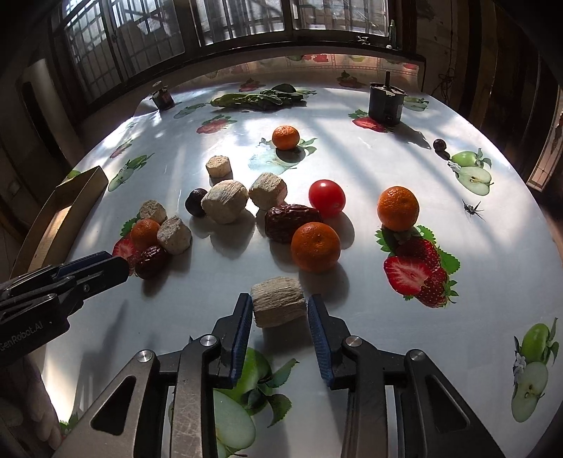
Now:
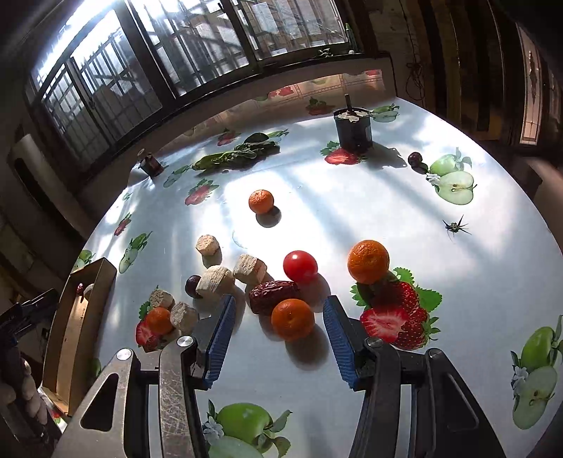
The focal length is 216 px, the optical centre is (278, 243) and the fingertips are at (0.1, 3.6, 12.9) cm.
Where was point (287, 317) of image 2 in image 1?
[314, 239]
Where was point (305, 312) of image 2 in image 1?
[333, 240]
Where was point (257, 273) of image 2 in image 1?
[277, 195]
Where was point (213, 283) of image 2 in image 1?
[226, 194]
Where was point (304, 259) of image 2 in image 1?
[335, 188]
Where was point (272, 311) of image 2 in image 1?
[294, 231]
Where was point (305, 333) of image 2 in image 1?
[327, 264]
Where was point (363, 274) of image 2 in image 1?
[394, 217]
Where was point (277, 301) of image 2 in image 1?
[302, 222]
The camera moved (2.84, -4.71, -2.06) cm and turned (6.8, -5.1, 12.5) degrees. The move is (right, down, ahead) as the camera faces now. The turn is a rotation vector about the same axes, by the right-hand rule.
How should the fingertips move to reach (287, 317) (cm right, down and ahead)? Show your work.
In image 1: (314, 239)
Lens distortion: small
Corrected for the turn = (314, 239) rotated by (-6.8, 5.1, -12.5) degrees = (335, 255)
Shift in y = 255 − 317 = -62 px
Pixels from centre = 255 − 243 = 12 px
Depth = (focal length × move down − pixels from centre × move ahead) ÷ shift = (216 × (-4.71) − 12 × (-2.06)) ÷ (-62) = (-1017.36 − (-24.72)) ÷ (-62) = -992.64 ÷ (-62) = 16.0 cm
Right of the camera ≈ 0.7 cm
Down from the camera ≈ 5.7 cm
Offset = (right, down, depth) − fingertips = (0.7, 5.7, 16.0) − (0.1, 3.6, 12.9) = (0.6, 2.1, 3.1) cm
Would the fingertips close on that exact spot? no
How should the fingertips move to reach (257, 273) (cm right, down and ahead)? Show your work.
In image 1: (277, 195)
Lens distortion: small
Corrected for the turn = (277, 195) rotated by (-6.8, 5.1, -12.5) degrees = (289, 220)
Shift in y = 220 − 273 = -53 px
Pixels from centre = 220 − 243 = -23 px
Depth = (focal length × move down − pixels from centre × move ahead) ÷ shift = (216 × (-4.71) − (-23) × (-2.06)) ÷ (-53) = (-1017.36 − 47.38) ÷ (-53) = -1064.74 ÷ (-53) = 20.1 cm
Right of the camera = (x − centre x) × depth ÷ focal length = (257 − 278) × 20.1 ÷ 216 = -2.0 cm
Down from the camera = (y − centre y) × depth ÷ focal length = (273 − 243) × 20.1 ÷ 216 = 2.8 cm
Offset = (right, down, depth) − fingertips = (-2.0, 2.8, 20.1) − (0.1, 3.6, 12.9) = (-2.1, -0.8, 7.2) cm
Would the fingertips close on that exact spot? no
